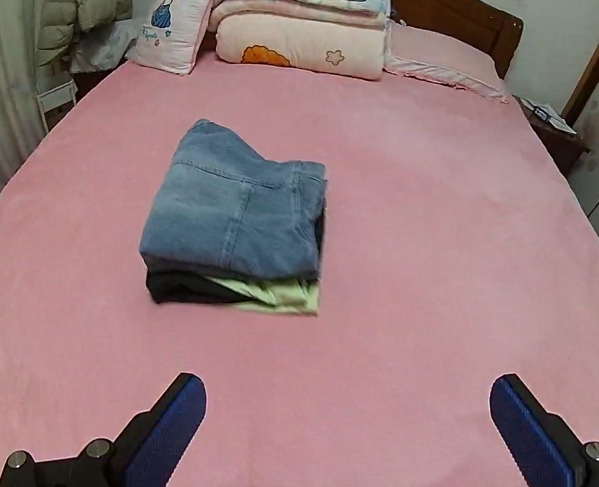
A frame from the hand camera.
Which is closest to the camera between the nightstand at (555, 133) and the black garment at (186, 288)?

black garment

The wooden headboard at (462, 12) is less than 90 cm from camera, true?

No

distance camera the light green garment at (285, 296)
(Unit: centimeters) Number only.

49.6

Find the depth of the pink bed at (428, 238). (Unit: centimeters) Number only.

64.5

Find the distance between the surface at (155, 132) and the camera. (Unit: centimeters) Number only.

81.6

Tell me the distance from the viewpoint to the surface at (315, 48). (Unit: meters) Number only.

1.083

